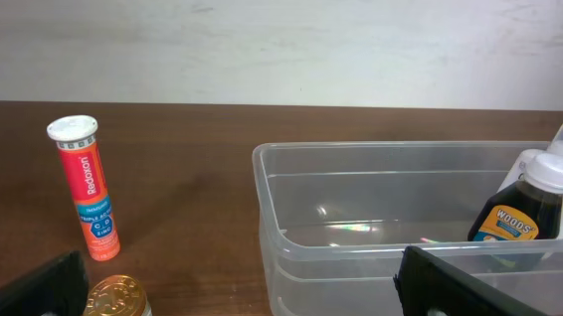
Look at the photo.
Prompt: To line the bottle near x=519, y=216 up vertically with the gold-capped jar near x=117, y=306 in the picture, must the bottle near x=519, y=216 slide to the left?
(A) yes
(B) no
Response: A

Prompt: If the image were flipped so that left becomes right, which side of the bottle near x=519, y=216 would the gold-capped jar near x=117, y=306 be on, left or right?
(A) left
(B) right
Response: B

